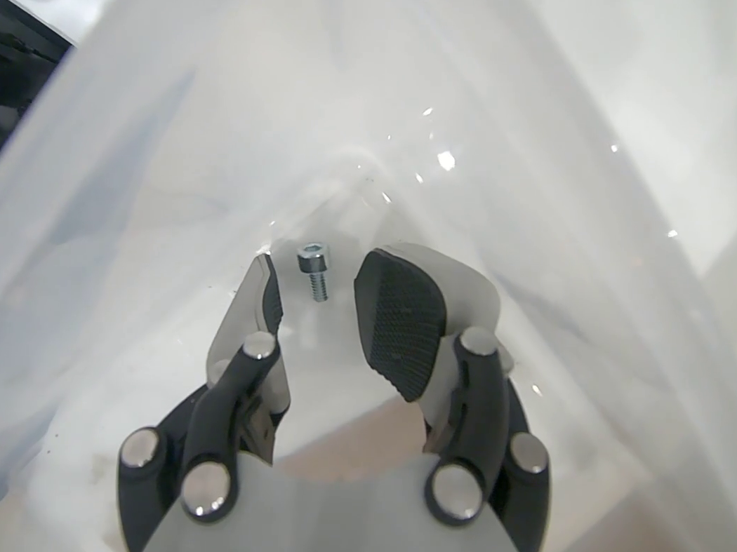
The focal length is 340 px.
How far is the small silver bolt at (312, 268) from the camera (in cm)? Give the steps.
Actual size: about 2.0 cm
Endpoints: (310, 243), (315, 300)
Apparent size = sqrt((315 - 310)^2 + (300 - 243)^2) = 57 px
Distance from the camera = focal length * actual size / apparent size = 340 * 2.0 / 57 = 11.9 cm
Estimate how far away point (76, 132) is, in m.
0.120
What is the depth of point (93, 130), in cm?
11.9
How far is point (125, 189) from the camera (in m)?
0.124
